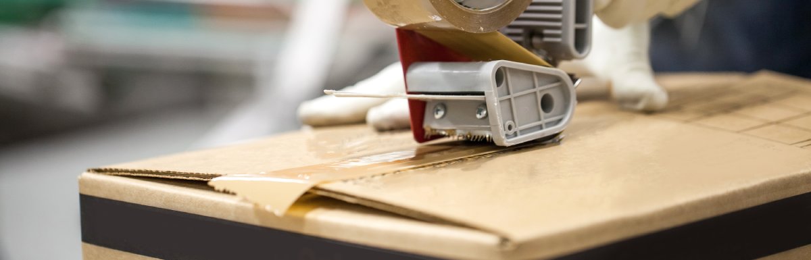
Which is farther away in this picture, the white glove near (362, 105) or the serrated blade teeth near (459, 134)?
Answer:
white glove
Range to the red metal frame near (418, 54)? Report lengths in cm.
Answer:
75.4
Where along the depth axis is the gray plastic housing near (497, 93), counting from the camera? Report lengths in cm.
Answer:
71.7
